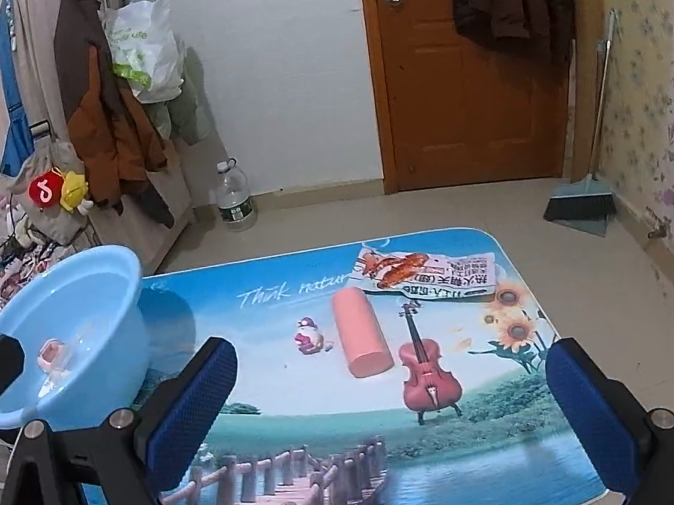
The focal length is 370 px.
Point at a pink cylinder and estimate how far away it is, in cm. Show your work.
Pixel: (360, 333)
Edge pixels: (339, 337), (379, 325)
Size in pixels = sqrt((379 - 339)^2 + (337 - 325)^2) = 42 px
Physical size: about 3.6 cm
Distance = focal length * physical size / size in pixels = 370 * 3.6 / 42 = 31.7 cm
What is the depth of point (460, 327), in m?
0.328
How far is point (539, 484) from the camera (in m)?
0.189
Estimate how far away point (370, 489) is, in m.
0.204
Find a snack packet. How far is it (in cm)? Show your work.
Pixel: (426, 272)
Edge pixels: (351, 271), (495, 278)
Size in pixels = sqrt((495 - 351)^2 + (278 - 271)^2) = 144 px
Physical size: about 15.6 cm
Distance = focal length * physical size / size in pixels = 370 * 15.6 / 144 = 40.1 cm
